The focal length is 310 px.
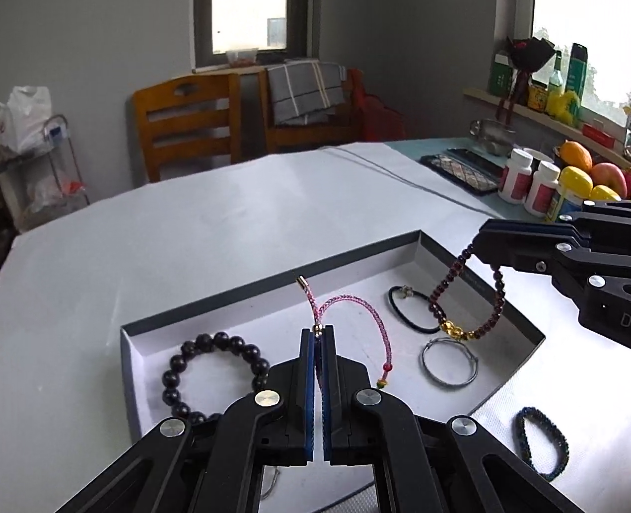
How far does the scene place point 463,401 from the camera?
0.641 ft

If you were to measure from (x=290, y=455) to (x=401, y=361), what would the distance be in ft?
0.59

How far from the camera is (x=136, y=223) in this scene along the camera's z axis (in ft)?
1.27

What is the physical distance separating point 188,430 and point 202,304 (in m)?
0.17

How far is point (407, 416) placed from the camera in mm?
68

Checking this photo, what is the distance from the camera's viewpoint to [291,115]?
3.537ft

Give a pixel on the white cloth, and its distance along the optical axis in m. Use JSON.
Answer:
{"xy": [170, 233], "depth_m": 0.367}

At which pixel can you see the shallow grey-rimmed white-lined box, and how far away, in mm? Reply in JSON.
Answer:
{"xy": [423, 246], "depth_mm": 307}

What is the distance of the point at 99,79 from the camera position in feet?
2.57

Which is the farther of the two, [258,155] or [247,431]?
[258,155]

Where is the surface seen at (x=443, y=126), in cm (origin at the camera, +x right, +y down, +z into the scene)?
(50.5, -51.6, 105.9)

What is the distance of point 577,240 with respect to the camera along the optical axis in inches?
4.12

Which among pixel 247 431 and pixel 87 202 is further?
pixel 87 202

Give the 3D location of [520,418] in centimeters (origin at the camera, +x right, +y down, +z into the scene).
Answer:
(15.9, 12.5, 17.3)

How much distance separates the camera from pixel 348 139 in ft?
3.92

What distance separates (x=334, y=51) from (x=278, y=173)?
1.00 metres

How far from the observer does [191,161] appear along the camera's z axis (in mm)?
1106

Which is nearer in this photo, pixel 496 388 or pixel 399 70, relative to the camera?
pixel 496 388

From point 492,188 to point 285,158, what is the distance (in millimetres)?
392
